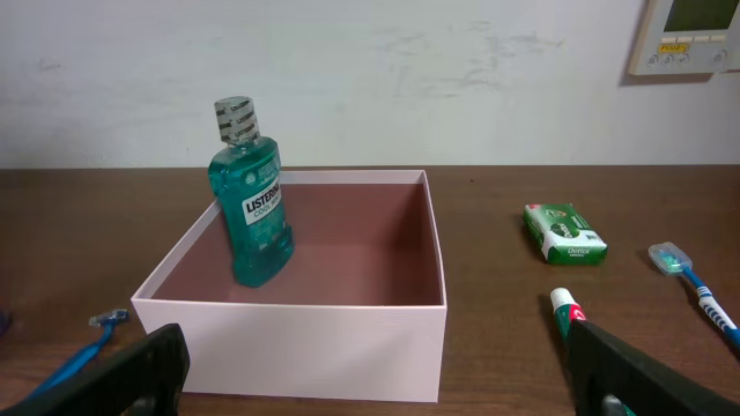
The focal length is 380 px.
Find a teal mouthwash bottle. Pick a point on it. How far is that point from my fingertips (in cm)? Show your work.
Where the fingertips would meet: at (365, 344), depth ≈ 9.5 cm
Teal mouthwash bottle: at (245, 165), depth ≈ 31.3 cm
Forward = object depth − fingertip depth = 31.3 − 9.5 = 21.8 cm
Right of the fingertips ≈ -10.1 cm
Down from the fingertips ≈ -6.9 cm
Straight-line distance = √(forward² + right² + down²) = √(21.8² + (-10.1)² + (-6.9)²) = 25.0 cm
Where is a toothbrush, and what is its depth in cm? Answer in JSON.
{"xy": [672, 260], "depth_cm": 36.6}
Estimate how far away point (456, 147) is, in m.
0.62
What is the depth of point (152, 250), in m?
0.44
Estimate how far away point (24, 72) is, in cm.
59.4
